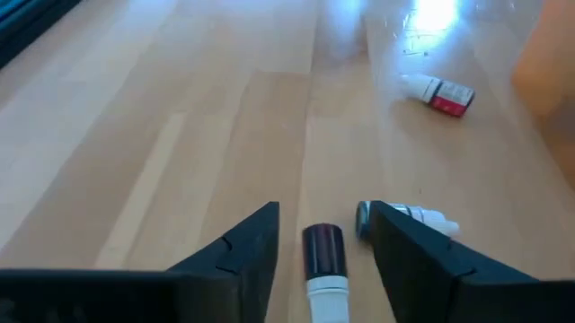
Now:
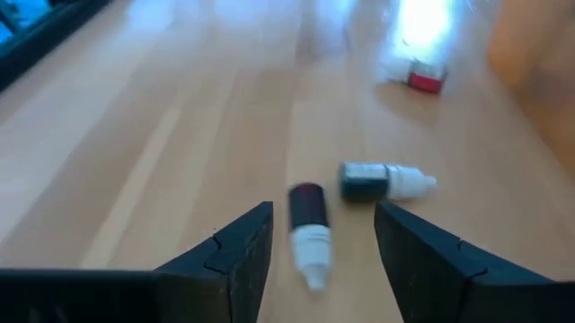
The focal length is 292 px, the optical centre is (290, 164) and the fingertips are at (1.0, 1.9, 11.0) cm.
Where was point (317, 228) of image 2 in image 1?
[336, 279]
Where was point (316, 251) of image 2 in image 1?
[336, 307]
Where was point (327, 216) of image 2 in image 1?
[345, 264]
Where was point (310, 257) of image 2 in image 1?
[329, 314]
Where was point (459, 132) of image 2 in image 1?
[482, 166]
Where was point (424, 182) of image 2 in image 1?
[447, 228]
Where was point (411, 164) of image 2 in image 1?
[431, 201]
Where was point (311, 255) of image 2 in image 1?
[330, 312]
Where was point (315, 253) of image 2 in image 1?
[334, 310]
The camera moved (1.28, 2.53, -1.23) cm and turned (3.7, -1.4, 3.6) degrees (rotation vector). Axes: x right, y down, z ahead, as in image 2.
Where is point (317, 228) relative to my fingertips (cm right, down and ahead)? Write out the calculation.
Match in image 1: (336, 279)
Lens distortion: small
Corrected for the turn = (336, 279) rotated by (-3.7, 1.4, -3.6) degrees = (353, 298)
Disparity in y = 298 - 228 = 70 px
Pixels from centre = 298 - 164 = 134 px
Depth = (focal length * move down - pixels from centre * move ahead) / disparity = (292 * 2.53 - 134 * (-1.23)) / 70 = (738.76 - (-164.82)) / 70 = 903.58 / 70 = 12.9 cm
Right of the camera = (x - centre x) * depth / focal length = (317 - 290) * 12.9 / 292 = 1.2 cm
Down from the camera = (y - centre y) * depth / focal length = (228 - 164) * 12.9 / 292 = 2.8 cm
From the fingertips = (right, down, depth) - fingertips = (1.2, 2.8, 12.9) - (1.0, 1.9, 11.0) = (0.2, 0.9, 1.9) cm
Would the fingertips close on that exact spot? no
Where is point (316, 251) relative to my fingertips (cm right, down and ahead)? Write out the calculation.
Match in image 1: (336, 307)
Lens distortion: small
Corrected for the turn = (336, 307) rotated by (-3.7, 1.4, -3.6) degrees = (355, 328)
Disparity in y = 328 - 251 = 77 px
Pixels from centre = 328 - 164 = 164 px
Depth = (focal length * move down - pixels from centre * move ahead) / disparity = (292 * 2.53 - 164 * (-1.23)) / 77 = (738.76 - (-201.72)) / 77 = 940.48 / 77 = 12.2 cm
Right of the camera = (x - centre x) * depth / focal length = (316 - 290) * 12.2 / 292 = 1.1 cm
Down from the camera = (y - centre y) * depth / focal length = (251 - 164) * 12.2 / 292 = 3.6 cm
From the fingertips = (right, down, depth) - fingertips = (1.1, 3.6, 12.2) - (1.0, 1.9, 11.0) = (0.1, 1.7, 1.2) cm
Would the fingertips close on that exact spot? no
